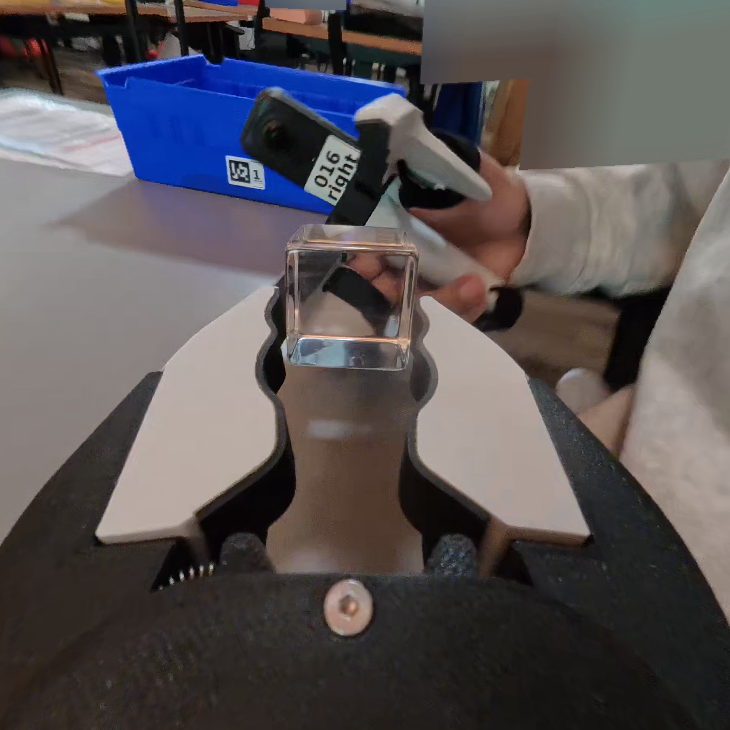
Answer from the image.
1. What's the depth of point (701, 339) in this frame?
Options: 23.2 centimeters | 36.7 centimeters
23.2 centimeters
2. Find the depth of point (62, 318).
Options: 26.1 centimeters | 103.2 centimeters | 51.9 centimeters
26.1 centimeters
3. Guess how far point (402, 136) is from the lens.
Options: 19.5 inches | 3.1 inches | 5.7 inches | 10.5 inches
5.7 inches
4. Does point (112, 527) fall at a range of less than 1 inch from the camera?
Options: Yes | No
No
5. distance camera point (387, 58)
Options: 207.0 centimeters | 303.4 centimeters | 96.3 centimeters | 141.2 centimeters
141.2 centimeters
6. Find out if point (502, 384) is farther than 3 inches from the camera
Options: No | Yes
Yes
